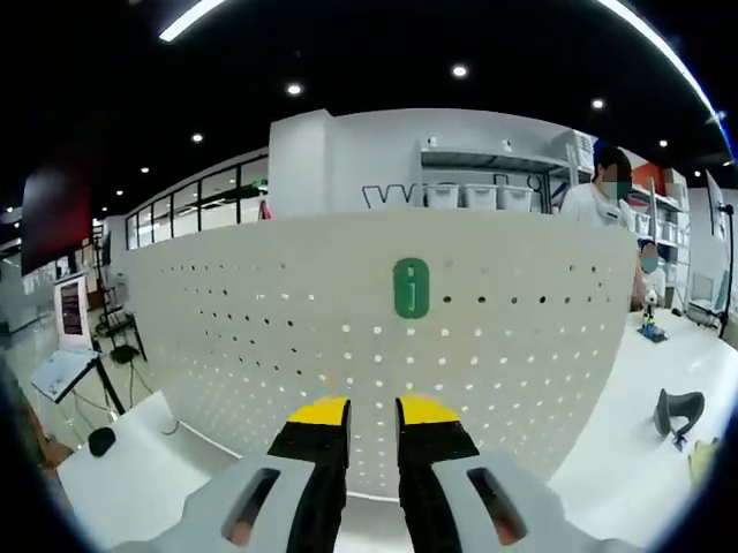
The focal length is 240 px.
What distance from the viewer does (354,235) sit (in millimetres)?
172

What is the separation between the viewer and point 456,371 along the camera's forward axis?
0.181 meters

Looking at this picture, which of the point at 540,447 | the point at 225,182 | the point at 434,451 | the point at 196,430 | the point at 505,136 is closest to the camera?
the point at 434,451

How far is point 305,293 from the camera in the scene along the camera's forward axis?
192 mm

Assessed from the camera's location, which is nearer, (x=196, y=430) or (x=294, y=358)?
(x=294, y=358)

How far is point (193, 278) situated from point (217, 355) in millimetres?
95

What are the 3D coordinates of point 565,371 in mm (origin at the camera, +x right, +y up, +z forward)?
(176, -79, 160)

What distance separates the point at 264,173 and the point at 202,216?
5.144 feet

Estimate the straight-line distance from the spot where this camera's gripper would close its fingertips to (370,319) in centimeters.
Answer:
6.6

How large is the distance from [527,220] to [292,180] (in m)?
2.639

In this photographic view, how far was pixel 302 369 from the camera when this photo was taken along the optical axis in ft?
0.695

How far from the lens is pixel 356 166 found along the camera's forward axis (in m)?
2.426

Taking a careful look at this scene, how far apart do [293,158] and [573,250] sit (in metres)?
2.740

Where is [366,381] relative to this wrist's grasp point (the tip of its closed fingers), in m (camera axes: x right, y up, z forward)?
(-0.017, -0.029, 0.073)

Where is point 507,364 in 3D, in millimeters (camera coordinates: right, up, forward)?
(111, -66, 171)

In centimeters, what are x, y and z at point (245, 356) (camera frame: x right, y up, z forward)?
(-13.6, -7.7, 22.7)

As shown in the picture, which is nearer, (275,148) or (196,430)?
(196,430)

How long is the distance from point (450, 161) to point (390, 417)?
232.7cm

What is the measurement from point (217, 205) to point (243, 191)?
667 mm

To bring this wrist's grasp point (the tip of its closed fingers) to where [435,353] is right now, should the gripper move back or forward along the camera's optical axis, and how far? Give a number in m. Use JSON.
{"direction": "forward", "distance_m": 0.053}

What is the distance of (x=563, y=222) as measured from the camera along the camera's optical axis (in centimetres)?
13.7

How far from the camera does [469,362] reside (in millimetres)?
177

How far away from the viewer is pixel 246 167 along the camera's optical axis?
3.132m

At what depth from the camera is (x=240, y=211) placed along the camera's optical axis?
328.6cm

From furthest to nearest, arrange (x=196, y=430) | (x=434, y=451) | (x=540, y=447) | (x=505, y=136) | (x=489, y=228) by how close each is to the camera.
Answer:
(x=505, y=136) → (x=196, y=430) → (x=540, y=447) → (x=489, y=228) → (x=434, y=451)

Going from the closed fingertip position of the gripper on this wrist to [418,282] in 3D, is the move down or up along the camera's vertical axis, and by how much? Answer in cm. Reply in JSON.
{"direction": "up", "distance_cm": 5.7}

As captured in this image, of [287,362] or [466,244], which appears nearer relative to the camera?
[466,244]
